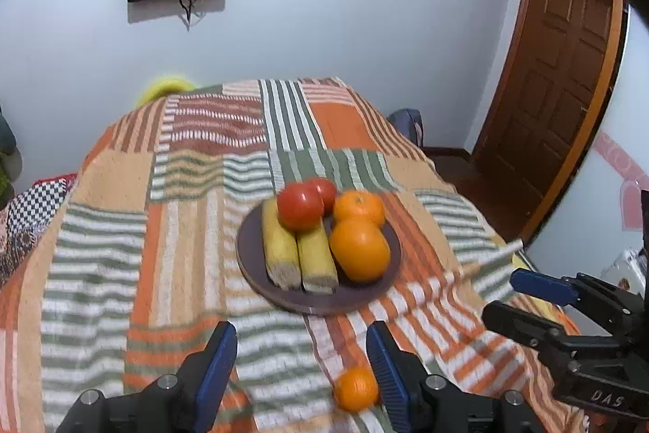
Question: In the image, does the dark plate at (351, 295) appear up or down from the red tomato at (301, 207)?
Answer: Down

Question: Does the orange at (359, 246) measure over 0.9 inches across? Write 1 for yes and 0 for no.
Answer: 1

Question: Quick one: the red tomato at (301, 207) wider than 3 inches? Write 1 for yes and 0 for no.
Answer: 0

